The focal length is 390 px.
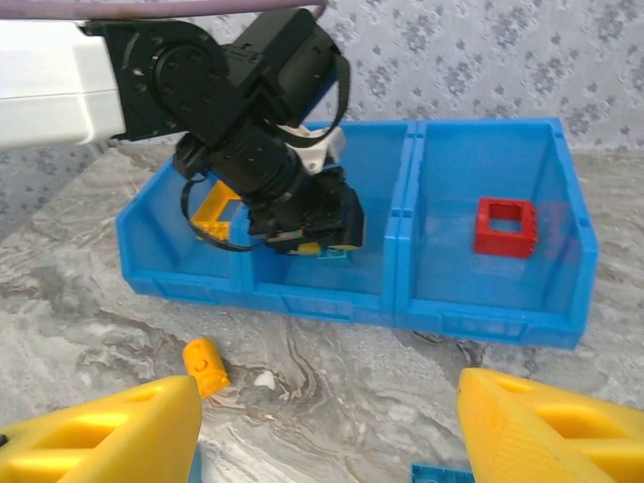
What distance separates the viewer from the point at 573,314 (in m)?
0.309

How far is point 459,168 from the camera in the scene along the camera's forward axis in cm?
48.3

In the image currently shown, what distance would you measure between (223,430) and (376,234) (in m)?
0.278

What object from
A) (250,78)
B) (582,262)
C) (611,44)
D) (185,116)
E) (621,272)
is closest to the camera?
(185,116)

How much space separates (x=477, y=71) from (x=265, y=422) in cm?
52.4

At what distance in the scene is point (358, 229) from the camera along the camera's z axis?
14.67 inches

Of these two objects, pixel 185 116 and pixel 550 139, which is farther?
pixel 550 139

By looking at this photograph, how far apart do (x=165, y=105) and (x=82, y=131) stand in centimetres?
4.4

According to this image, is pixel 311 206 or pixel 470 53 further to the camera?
pixel 470 53

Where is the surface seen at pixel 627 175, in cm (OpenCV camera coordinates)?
(39.8, -8.7, 50.8)

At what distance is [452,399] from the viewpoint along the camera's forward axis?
1.124 ft

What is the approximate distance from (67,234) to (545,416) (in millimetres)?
702

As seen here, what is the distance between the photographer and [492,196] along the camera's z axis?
0.493 meters

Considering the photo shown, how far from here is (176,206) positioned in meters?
0.505

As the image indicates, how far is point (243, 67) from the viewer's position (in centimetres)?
25.4

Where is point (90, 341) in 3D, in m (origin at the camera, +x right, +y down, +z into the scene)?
(-0.271, 0.116, 0.453)

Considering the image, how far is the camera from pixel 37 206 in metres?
0.737

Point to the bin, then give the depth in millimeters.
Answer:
(322, 301), 376 millimeters
